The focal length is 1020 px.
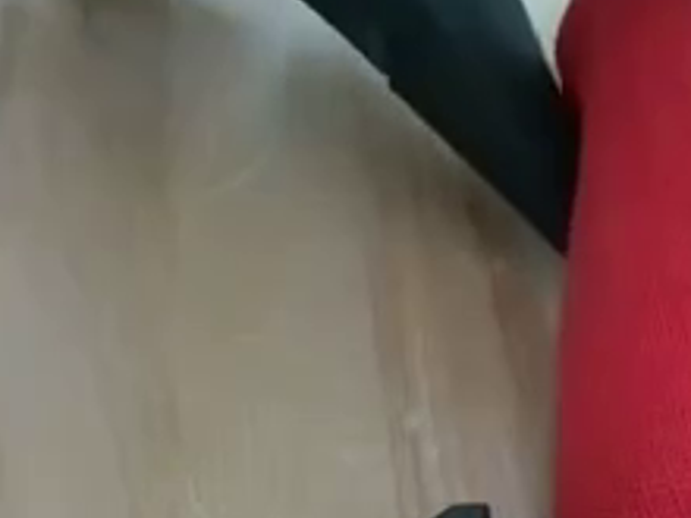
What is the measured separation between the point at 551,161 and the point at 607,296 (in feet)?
0.08

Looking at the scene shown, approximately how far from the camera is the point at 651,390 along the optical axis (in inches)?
3.87

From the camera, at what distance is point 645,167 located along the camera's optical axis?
0.373 feet

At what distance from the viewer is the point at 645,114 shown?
11.7 centimetres

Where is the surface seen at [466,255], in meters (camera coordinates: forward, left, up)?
(0.145, -0.017, 0.001)

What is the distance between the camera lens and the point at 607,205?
4.50 inches

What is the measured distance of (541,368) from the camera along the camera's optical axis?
133 mm

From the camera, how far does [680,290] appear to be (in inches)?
4.05

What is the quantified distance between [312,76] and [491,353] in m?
0.06

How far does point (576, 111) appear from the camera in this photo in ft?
0.42

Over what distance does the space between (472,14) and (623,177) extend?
0.087 feet

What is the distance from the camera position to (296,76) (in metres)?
0.17

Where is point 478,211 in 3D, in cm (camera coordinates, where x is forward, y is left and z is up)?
(14.9, -2.0, 0.7)

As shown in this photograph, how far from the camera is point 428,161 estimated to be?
15.6 centimetres

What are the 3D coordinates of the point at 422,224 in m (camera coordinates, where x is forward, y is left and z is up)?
(0.149, -0.011, 0.005)
